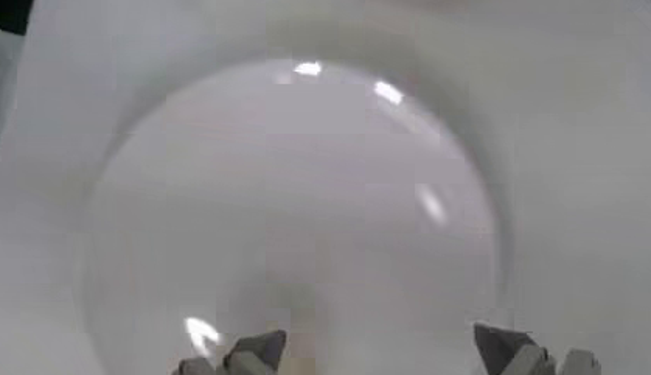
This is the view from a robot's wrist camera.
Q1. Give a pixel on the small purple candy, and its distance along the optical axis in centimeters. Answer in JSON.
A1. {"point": null, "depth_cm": null}

Q2. Quick check: how far is the point at 311,240 from the point at 476,19, in centimeters? Answer in JSON.
A2. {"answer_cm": 23.6}

Q3. What is the distance between the camera and the plate at 295,232, in centimeters? Answer in JSON.
A3. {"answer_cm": 41.0}

